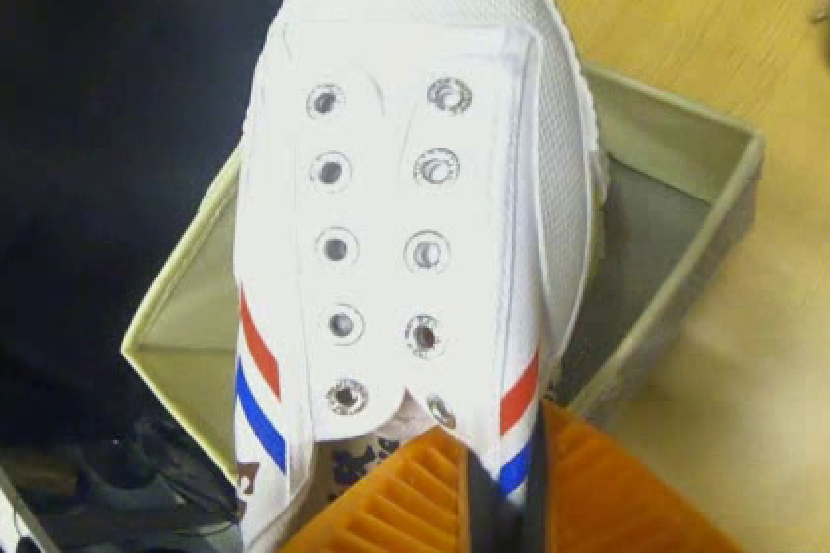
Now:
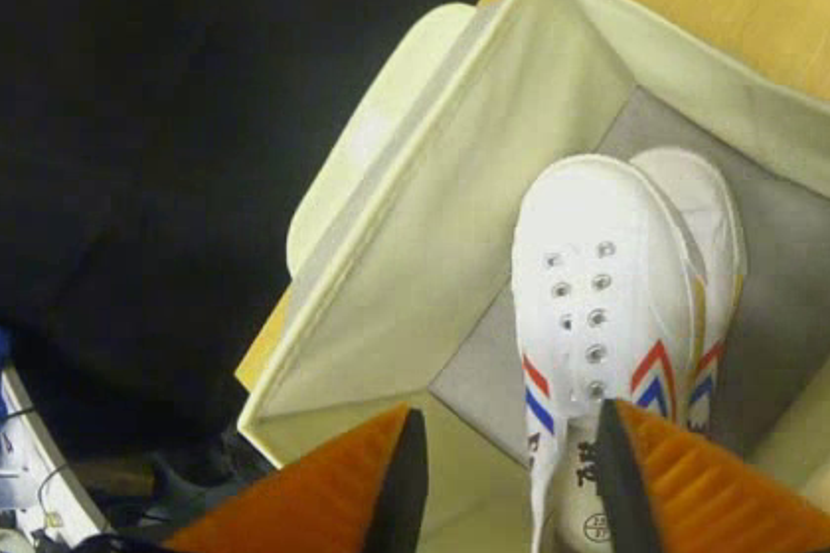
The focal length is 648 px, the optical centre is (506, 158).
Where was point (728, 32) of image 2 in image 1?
[588, 39]
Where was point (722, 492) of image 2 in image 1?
on the gripper
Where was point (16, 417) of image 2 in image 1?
out of view
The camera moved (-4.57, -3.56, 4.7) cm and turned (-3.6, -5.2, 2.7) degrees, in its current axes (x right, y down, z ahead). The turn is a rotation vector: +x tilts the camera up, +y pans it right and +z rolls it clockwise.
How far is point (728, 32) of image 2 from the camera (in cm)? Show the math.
Match in image 1: (588, 39)
Lens distortion: too large to triangulate
Depth by eye ≈ 37.4 cm
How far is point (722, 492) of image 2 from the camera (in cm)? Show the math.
Match in image 1: it moves with the camera, so can't triangulate
Depth by eye ≈ 9.8 cm
